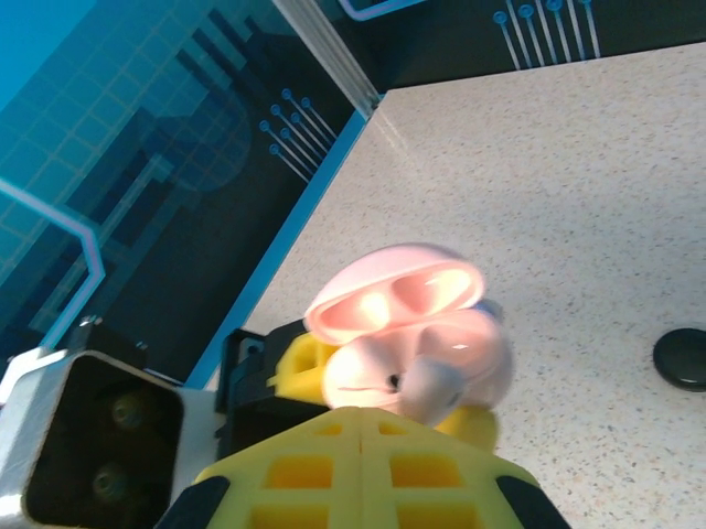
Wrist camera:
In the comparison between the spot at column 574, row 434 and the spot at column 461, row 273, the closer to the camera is the spot at column 461, row 273.
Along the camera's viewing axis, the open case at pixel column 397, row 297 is 11.2 cm out.
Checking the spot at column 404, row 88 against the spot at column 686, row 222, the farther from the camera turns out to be the spot at column 404, row 88.
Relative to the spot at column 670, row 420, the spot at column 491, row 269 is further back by 16.1 cm.
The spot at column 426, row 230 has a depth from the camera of 57.8 cm.
